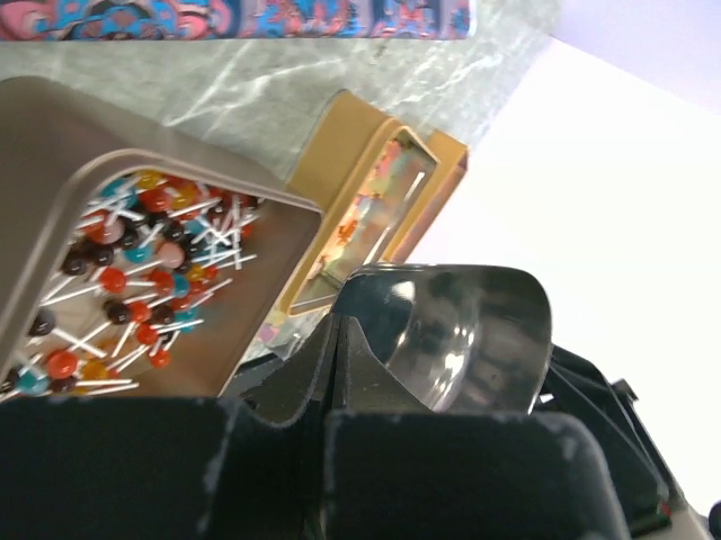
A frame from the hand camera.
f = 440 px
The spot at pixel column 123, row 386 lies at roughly 0.30 m from the camera.
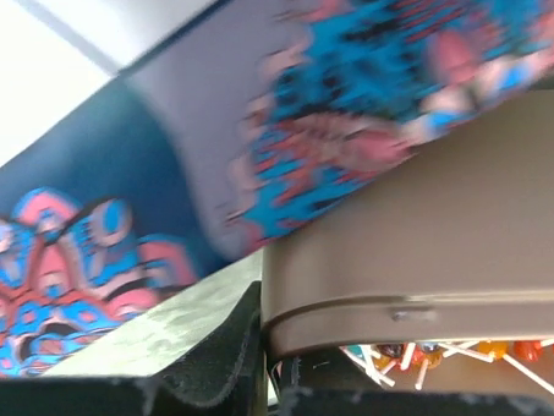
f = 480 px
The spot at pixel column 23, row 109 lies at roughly 0.10 m from the camera.
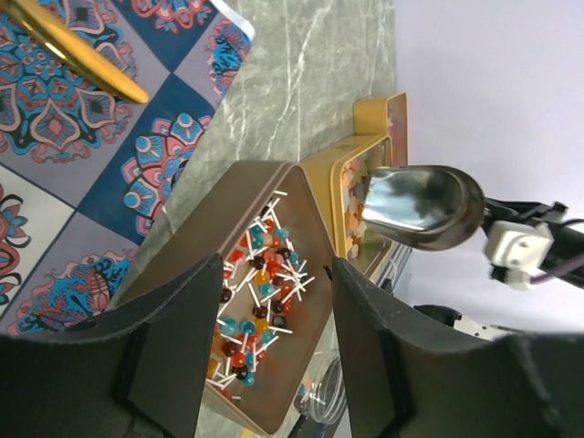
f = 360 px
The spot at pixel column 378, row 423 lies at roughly 0.08 m from the camera.
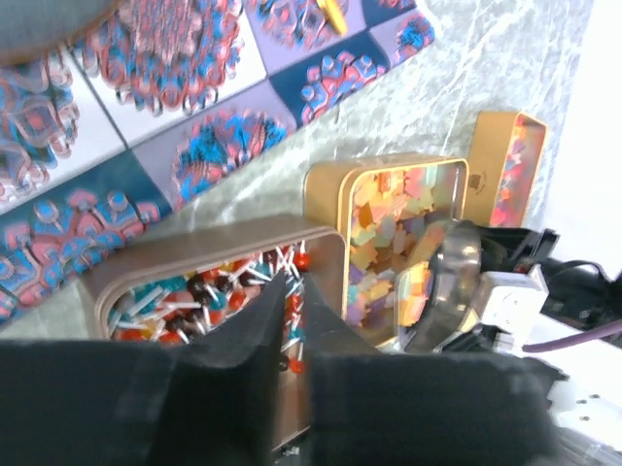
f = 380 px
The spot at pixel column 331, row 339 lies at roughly 0.08 m from the camera.
